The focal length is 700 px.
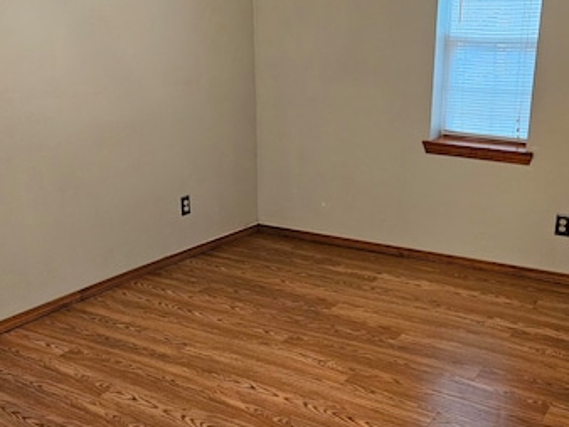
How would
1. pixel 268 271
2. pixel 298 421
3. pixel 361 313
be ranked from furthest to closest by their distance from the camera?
pixel 268 271 → pixel 361 313 → pixel 298 421

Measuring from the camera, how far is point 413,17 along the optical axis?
392cm

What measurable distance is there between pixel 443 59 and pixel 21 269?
2502mm

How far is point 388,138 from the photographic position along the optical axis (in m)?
4.18

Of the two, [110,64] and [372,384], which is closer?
[372,384]

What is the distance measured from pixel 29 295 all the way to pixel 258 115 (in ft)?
6.34

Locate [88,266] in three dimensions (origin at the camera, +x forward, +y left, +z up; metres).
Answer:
(3.66, 1.02, -0.28)

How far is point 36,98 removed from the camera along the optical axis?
129 inches

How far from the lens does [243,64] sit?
4.45 meters

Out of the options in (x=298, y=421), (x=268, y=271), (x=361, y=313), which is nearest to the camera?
(x=298, y=421)

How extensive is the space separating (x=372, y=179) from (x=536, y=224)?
3.35ft

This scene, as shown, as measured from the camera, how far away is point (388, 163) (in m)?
4.22

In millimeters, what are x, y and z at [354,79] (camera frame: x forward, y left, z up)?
(4207, -423, 800)

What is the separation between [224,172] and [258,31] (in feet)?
3.02

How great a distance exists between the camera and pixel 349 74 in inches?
166

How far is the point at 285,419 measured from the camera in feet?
8.20

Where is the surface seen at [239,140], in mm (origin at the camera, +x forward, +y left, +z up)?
(4530, 283, 468)

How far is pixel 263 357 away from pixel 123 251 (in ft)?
4.08

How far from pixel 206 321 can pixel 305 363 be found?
65 centimetres

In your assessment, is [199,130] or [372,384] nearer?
[372,384]

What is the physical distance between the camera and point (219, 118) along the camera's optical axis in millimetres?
4337

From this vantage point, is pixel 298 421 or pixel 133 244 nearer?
pixel 298 421

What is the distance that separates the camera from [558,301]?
3.56m
